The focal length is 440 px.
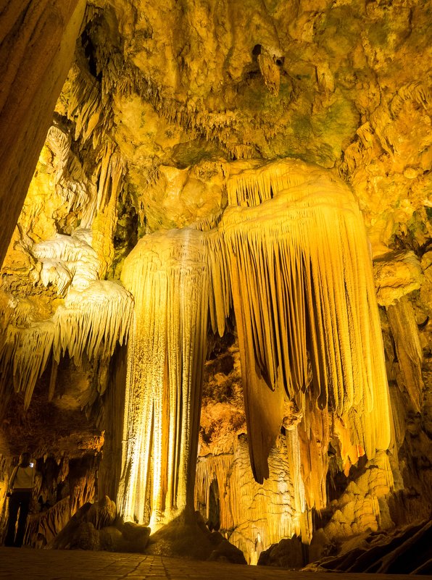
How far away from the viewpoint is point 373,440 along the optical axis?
420 cm

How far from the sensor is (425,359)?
265 inches

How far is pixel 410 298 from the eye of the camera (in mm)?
6520

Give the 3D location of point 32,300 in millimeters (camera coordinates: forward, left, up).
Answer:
(5859, 2456, -136)

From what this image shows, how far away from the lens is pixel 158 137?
5418mm

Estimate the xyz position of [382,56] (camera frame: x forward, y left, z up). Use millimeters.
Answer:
(4418, -1677, 2360)

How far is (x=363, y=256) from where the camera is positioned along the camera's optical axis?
4.59 m

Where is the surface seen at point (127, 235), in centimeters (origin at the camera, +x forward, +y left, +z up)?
(686, 139, 85)

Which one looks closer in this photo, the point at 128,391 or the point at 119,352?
the point at 128,391

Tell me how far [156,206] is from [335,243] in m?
2.65

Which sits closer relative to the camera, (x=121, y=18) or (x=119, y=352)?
(x=121, y=18)

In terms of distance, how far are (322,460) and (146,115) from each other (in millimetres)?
6002

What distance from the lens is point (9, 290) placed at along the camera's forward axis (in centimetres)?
559

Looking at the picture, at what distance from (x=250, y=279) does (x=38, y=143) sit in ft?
11.7

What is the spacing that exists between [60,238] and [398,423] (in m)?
5.53

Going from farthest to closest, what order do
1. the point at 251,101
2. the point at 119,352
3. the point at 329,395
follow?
1. the point at 119,352
2. the point at 251,101
3. the point at 329,395

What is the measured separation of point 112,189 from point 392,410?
513cm

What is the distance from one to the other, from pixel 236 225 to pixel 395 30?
2.47 meters

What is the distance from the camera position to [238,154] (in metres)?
5.64

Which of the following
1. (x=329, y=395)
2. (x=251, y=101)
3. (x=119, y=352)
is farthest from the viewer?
(x=119, y=352)

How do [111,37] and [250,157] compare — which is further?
[250,157]

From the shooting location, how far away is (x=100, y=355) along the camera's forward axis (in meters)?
6.48

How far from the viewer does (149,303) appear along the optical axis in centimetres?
517
